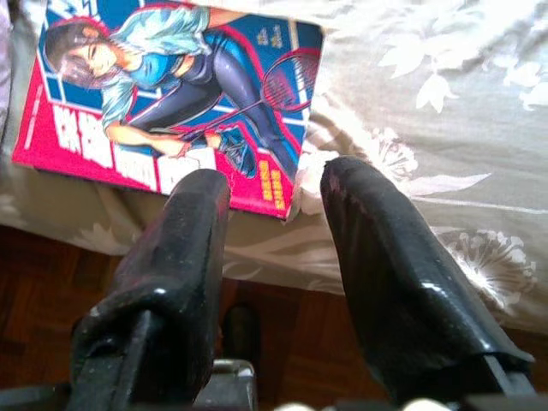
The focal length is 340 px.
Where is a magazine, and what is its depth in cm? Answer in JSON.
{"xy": [151, 92], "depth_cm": 25.0}
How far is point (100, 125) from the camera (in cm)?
24.9
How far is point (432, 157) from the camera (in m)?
0.264
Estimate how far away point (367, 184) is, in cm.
7.5
